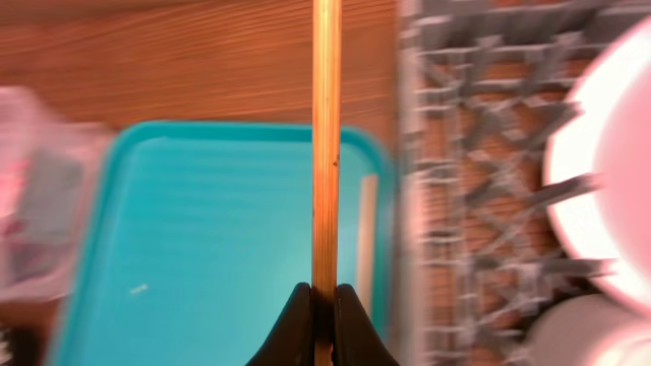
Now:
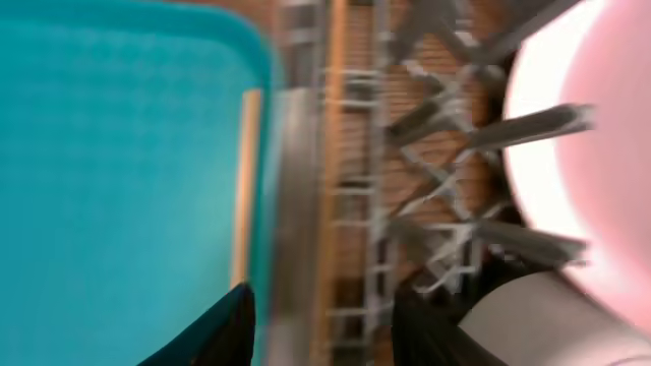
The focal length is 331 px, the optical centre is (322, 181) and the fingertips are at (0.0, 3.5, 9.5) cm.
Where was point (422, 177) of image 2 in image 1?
[492, 230]
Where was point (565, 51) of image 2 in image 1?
[586, 138]
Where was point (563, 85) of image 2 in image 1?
[593, 161]
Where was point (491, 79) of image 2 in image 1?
[533, 160]
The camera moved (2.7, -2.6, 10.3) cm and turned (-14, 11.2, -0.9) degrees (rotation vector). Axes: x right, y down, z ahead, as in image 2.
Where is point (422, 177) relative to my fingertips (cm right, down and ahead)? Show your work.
Same point in image 1: (492, 230)
Lens distortion: small
Without the rotation = (492, 230) rotated by (14, -11.2, 0.9) degrees = (416, 150)
Parallax in y = 150 - 177 = -27 px
Pixels from centre = 150 - 181 = -31 px
Depth = (focal length · move down - pixels from centre · move ahead) / parallax = (331 · (-2.6) - (-31) · 10.3) / (-27) = (-860.6 - (-319.3)) / (-27) = -541.3 / (-27) = 20.0 cm
Right of the camera = (x - centre x) · depth / focal length = (422 - 322) · 20.0 / 331 = 6.0 cm
Down from the camera = (y - centre y) · depth / focal length = (177 - 181) · 20.0 / 331 = -0.2 cm
Offset = (right, down, depth) - fingertips = (6.0, -0.2, 20.0) - (0.0, 3.5, 9.5) = (6.0, -3.7, 10.5) cm
Is that point where the fingertips would close? no
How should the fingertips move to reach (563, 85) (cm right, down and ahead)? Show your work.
Same point in image 1: (593, 161)
Lens distortion: small
Without the rotation = (593, 161) rotated by (14, -11.2, 0.9) degrees = (508, 88)
Parallax in x = 508 - 563 = -55 px
Pixels from centre = 508 - 322 = 186 px
Depth = (focal length · move right - pixels from centre · move ahead) / parallax = (331 · 2.7 - 186 · 10.3) / (-55) = (893.7 - 1915.8) / (-55) = -1022.1 / (-55) = 18.6 cm
Right of the camera = (x - centre x) · depth / focal length = (563 - 322) · 18.6 / 331 = 13.5 cm
Down from the camera = (y - centre y) · depth / focal length = (85 - 181) · 18.6 / 331 = -5.4 cm
Offset = (right, down, depth) - fingertips = (13.5, -5.4, 18.6) - (0.0, 3.5, 9.5) = (13.5, -8.9, 9.1) cm
Is that point where the fingertips would close? no
